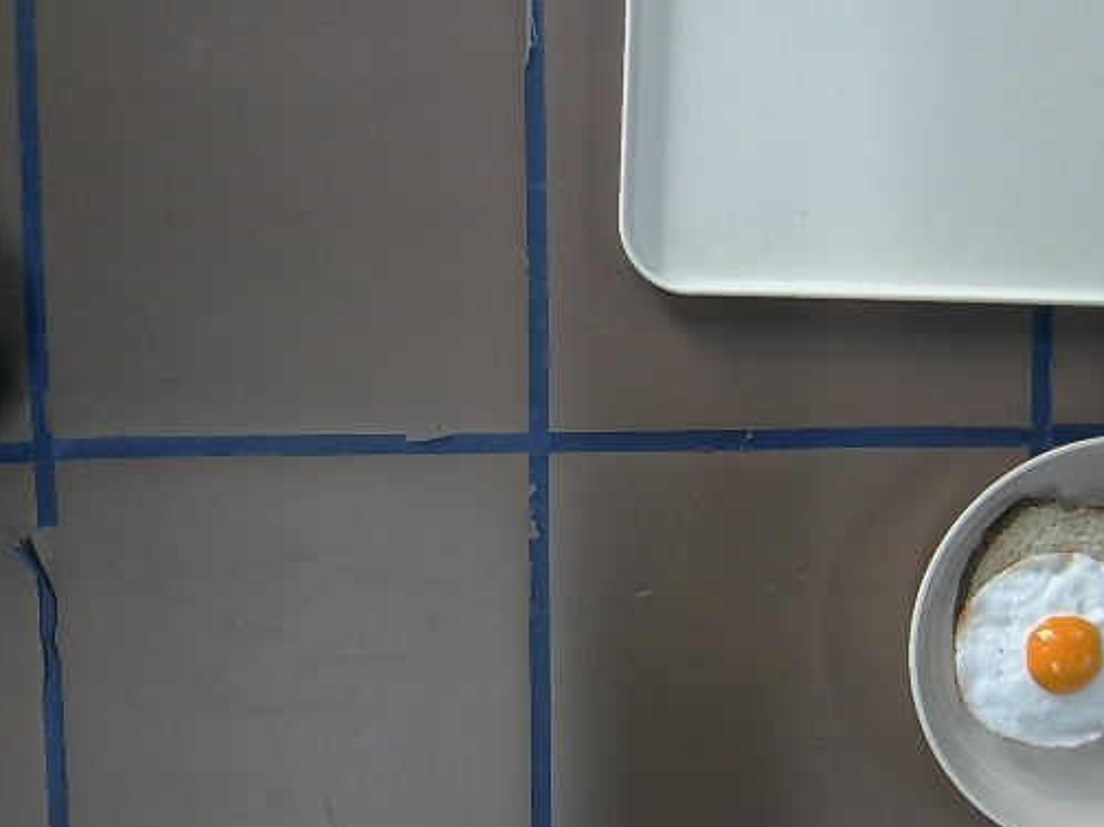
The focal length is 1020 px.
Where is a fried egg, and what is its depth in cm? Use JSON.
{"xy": [1056, 641], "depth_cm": 46.6}
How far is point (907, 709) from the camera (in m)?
0.504
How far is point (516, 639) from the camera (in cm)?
50.3
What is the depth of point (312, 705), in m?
0.507
